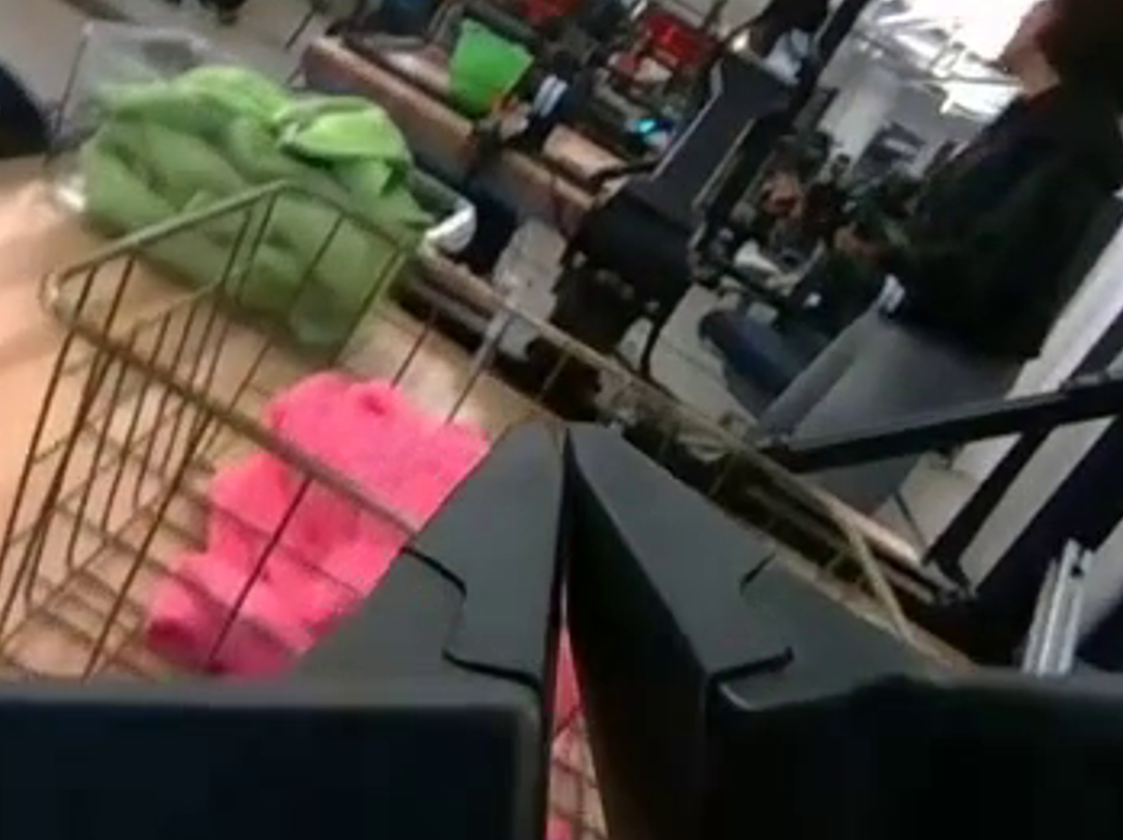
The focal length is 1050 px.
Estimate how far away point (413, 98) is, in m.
1.83
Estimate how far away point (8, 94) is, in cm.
63.4
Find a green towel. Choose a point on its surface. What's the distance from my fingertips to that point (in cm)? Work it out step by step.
Where the fingertips would meet: at (570, 478), depth ≈ 11.0 cm
Green towel: at (204, 136), depth ≈ 60.0 cm
Ahead = object depth − fingertip depth = 60.0 − 11.0 = 49.0 cm
Right of the fingertips ≈ -16.5 cm
Down from the fingertips ≈ -11.1 cm
Total distance = √(ahead² + right² + down²) = √(49.0² + (-16.5)² + (-11.1)²) = 52.9 cm
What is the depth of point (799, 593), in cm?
6.9
